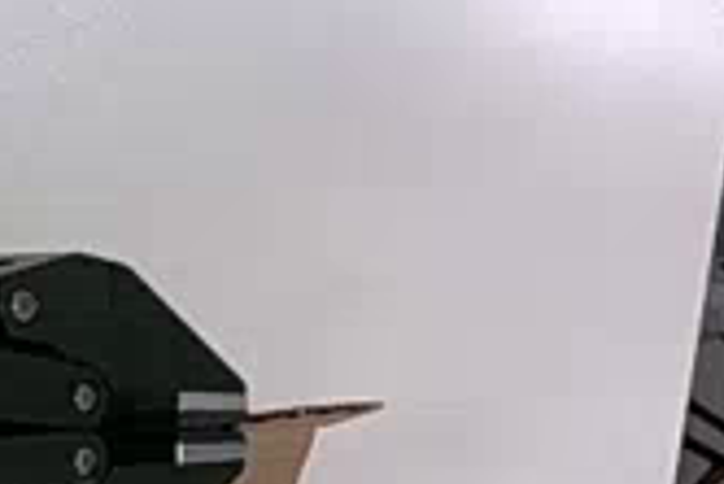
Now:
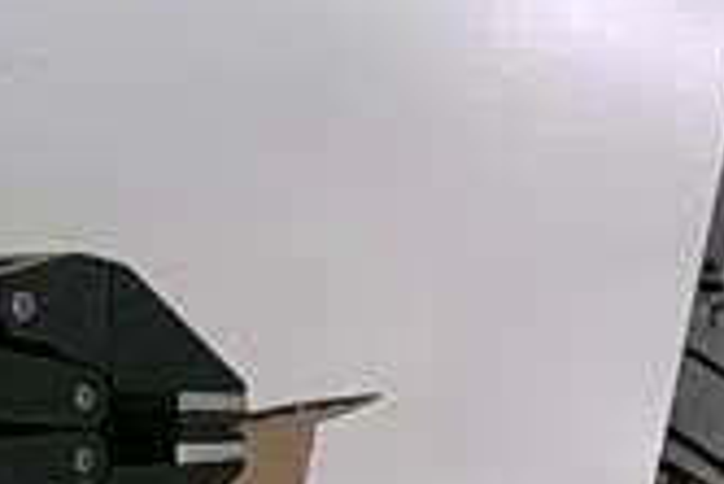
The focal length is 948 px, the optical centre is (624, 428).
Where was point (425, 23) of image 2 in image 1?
out of view
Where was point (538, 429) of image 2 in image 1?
[552, 408]
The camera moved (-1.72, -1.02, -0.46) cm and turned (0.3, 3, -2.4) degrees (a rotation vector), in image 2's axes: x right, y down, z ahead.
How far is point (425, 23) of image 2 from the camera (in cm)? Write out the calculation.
Same point in image 1: out of view, so can't triangulate
Depth ≈ 33.3 cm
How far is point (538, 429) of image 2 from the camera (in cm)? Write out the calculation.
Same point in image 1: (552, 408)
Lens distortion: small
With the camera's turn undone = (552, 408) rotated by (-0.3, -3, 2.4) degrees = (503, 409)
Shift in x = 503 − 538 = -35 px
Pixels from centre = 503 − 624 = -121 px
Depth = (focal length × move right − pixels from centre × move ahead) ÷ shift = (948 × (-1.72) − (-121) × (-0.46)) ÷ (-35) = (-1630.56 − 55.66) ÷ (-35) = -1686.22 ÷ (-35) = 48.2 cm
